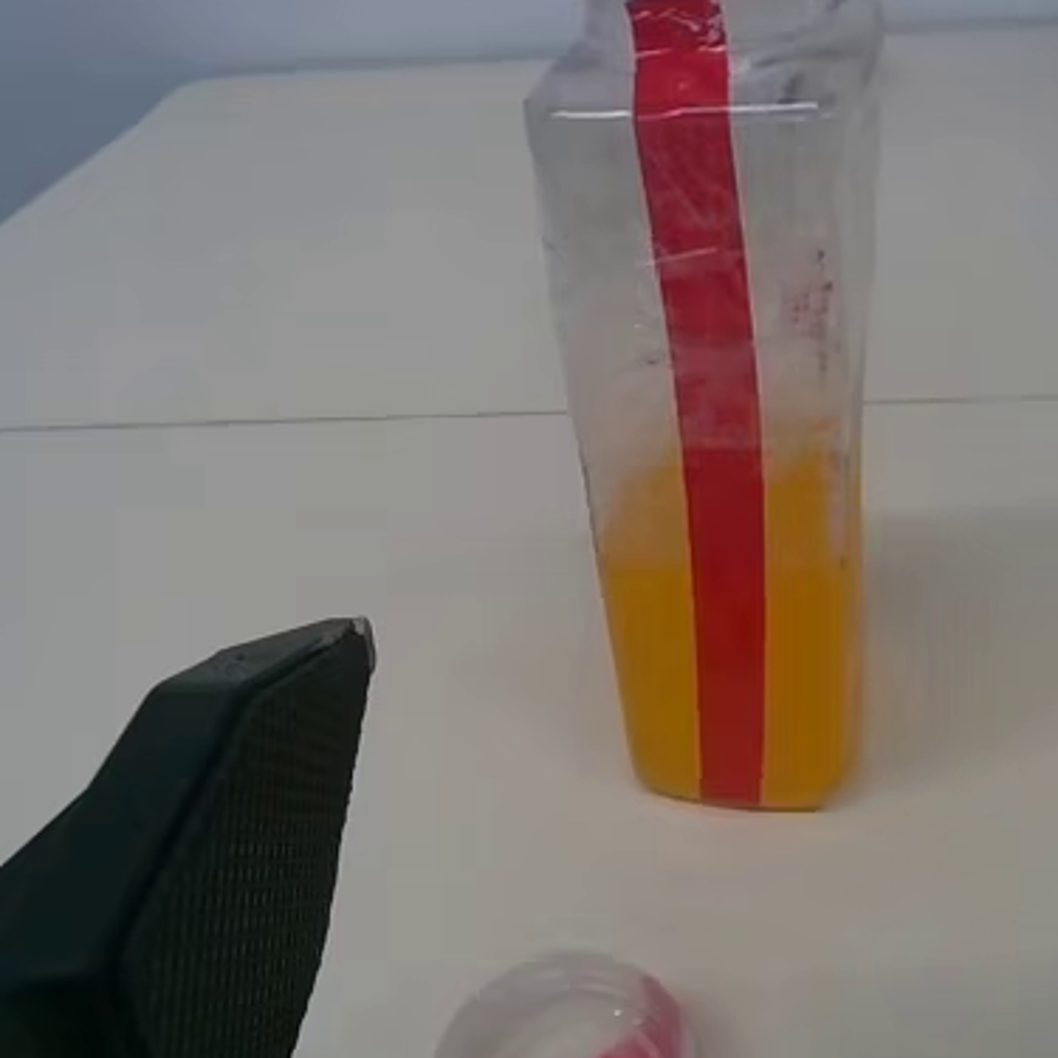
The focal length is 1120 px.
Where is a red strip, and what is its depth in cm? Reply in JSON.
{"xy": [678, 32], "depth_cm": 13.5}
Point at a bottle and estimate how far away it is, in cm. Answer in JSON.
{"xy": [703, 128], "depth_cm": 13.4}
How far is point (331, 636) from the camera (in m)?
0.096
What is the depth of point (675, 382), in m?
0.155
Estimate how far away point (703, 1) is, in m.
0.132
